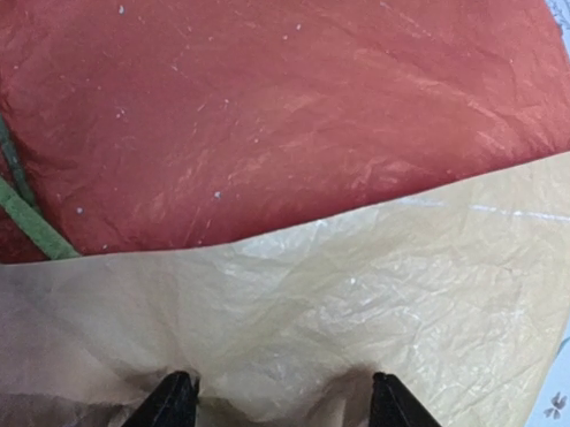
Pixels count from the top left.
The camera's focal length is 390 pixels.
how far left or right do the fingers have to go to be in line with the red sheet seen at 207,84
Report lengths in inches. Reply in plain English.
The side-to-side move that centers the gripper on the red sheet seen at 207,84 is 1.0 inches to the left.

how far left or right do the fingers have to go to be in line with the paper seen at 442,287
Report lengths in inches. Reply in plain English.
The side-to-side move that centers the gripper on the paper seen at 442,287 is 1.9 inches to the right.

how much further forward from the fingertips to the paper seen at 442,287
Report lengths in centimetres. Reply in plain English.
The axial distance from the jaws to the paper seen at 442,287 is 2.2 centimetres.

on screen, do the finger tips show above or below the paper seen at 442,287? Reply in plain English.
The finger tips appear below the paper seen at 442,287 in the photo.

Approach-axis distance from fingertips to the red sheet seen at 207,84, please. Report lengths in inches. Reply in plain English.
Looking down the gripper's axis, the fingertips are behind the red sheet seen at 207,84 by 2.6 inches.

